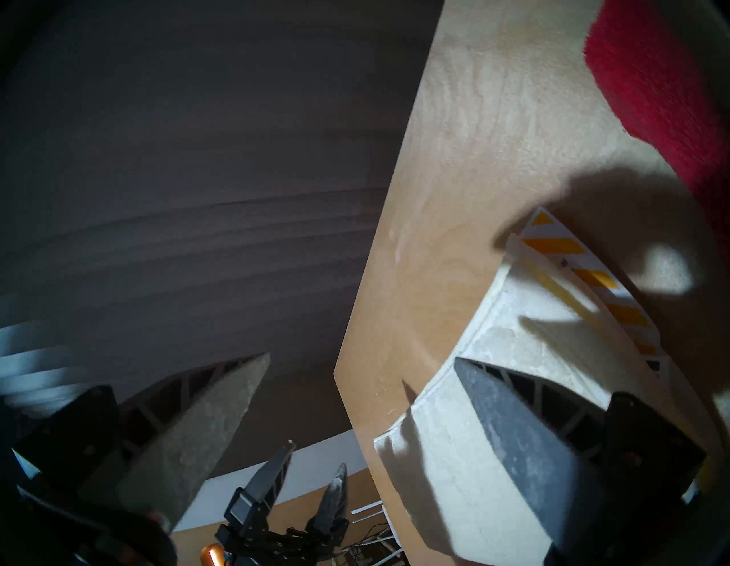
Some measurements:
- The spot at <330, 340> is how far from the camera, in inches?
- 72 in
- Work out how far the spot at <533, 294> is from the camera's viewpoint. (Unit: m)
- 0.12 m
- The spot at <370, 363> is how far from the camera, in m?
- 0.40 m
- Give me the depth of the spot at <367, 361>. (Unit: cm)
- 41 cm
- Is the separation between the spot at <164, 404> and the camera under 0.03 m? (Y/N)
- N
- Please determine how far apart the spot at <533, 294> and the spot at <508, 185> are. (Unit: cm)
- 6 cm
